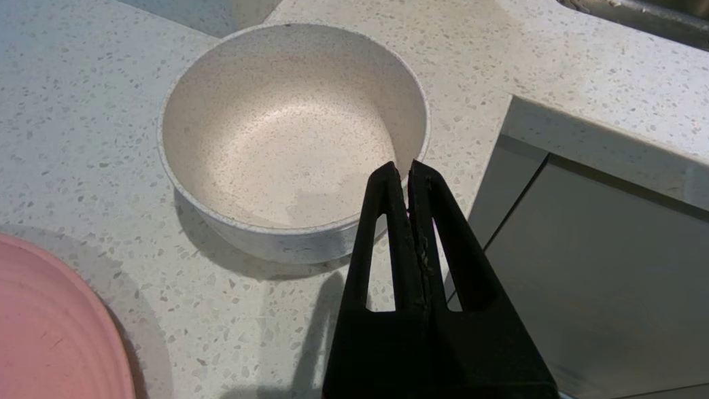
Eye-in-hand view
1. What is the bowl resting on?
The speckled countertop
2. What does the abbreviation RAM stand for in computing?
Random access memory
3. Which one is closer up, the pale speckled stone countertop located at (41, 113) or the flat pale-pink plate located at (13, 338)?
the flat pale-pink plate
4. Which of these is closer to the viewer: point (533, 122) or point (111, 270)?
point (111, 270)
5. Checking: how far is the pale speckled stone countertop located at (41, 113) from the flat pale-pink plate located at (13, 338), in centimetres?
approximately 14.0 centimeters
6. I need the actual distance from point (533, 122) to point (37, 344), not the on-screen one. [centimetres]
approximately 30.0 centimeters
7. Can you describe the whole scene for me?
A pale speckled countertop holds an empty whitish bowl, with part of a round pink dish at the left edge. A black gripper reaches in from the bottom toward the bowl. Grey cabinet fronts are on the right, and the edge of a metal sink shows in the top right corner.
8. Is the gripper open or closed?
The gripper looks closed, or very nearly so.
